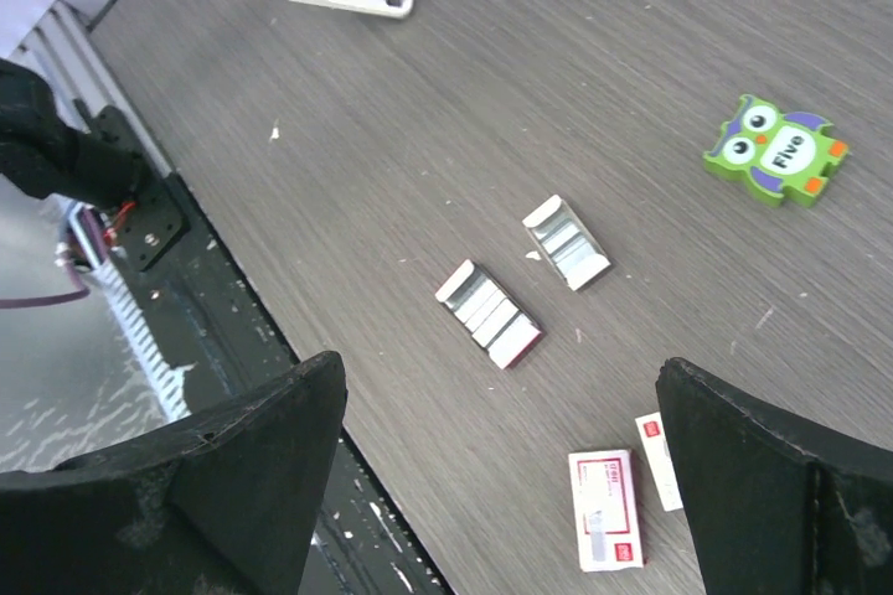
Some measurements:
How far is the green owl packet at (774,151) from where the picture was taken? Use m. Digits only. 0.315
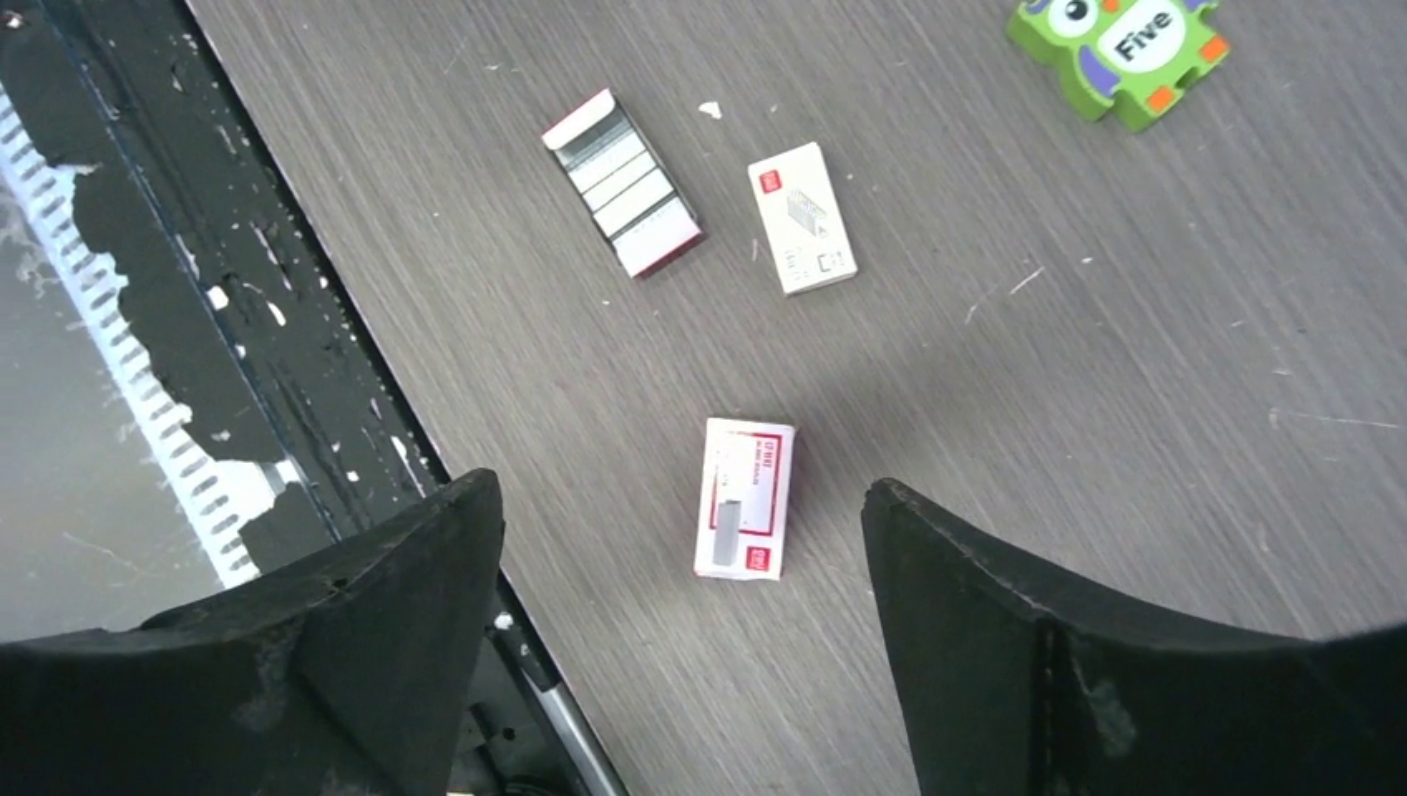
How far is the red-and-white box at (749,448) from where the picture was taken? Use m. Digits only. 0.300
